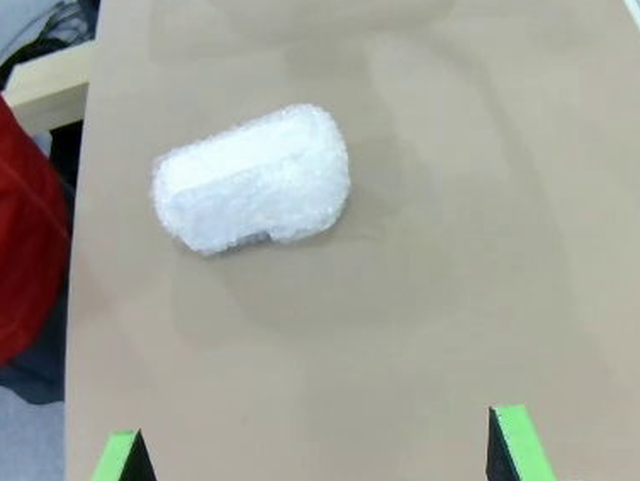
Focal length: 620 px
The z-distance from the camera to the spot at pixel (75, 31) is 198.8 cm.
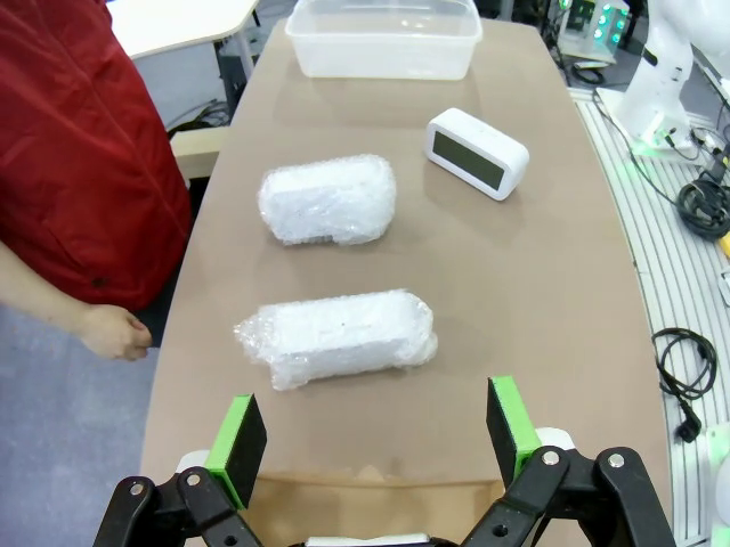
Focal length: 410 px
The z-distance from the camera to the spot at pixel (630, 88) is 73.6 cm.
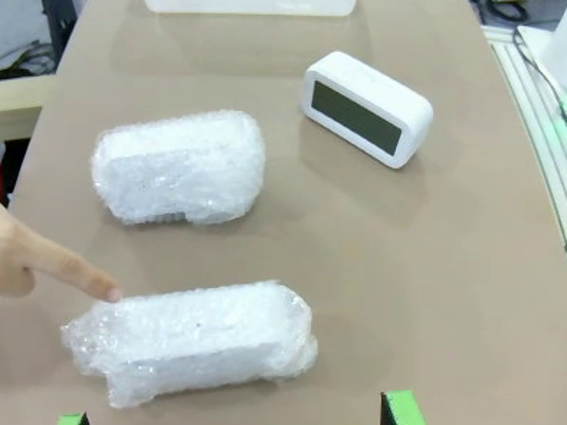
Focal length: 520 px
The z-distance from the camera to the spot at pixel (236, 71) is 63.4 cm.
